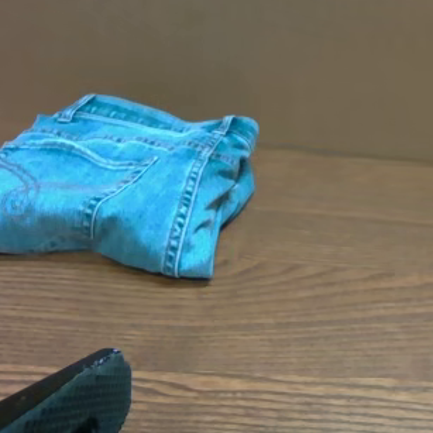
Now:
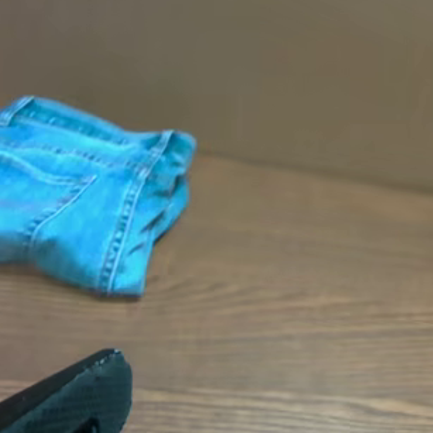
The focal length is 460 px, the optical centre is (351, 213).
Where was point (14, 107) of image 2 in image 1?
[76, 105]
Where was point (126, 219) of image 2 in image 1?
[189, 194]
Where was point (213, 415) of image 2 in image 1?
[302, 405]
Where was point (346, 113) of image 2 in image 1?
[415, 87]
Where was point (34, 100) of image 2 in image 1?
[95, 97]
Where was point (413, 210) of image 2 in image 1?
out of view
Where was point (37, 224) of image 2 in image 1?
[97, 202]
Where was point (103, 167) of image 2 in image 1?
[164, 150]
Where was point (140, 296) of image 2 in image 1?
[209, 280]
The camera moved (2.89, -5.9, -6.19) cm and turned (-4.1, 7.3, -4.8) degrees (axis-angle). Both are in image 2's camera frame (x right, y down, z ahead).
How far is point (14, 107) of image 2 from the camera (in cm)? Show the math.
Same point in image 1: (76, 105)
Lens distortion: small
With the camera's turn undone = (76, 105) rotated by (4.1, -7.3, 4.8) degrees = (-5, 30)
Shift in y = 30 - 107 = -77 px
Pixels from centre = 30 - 213 = -183 px
Depth = (focal length × move down - pixels from centre × move ahead) / shift = (460 × (-5.9) - (-183) × (-6.19)) / (-77) = (-2714 - 1132.77) / (-77) = -3846.77 / (-77) = 50.0 cm
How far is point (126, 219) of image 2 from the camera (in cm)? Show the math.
Same point in image 1: (189, 194)
Lens distortion: small
With the camera's turn undone = (189, 194) rotated by (4.1, -7.3, 4.8) degrees = (122, 142)
Shift in y = 142 - 219 = -77 px
Pixels from centre = 142 - 213 = -71 px
Depth = (focal length × move down - pixels from centre × move ahead) / shift = (460 × (-5.9) - (-71) × (-6.19)) / (-77) = (-2714 - 439.49) / (-77) = -3153.49 / (-77) = 41.0 cm
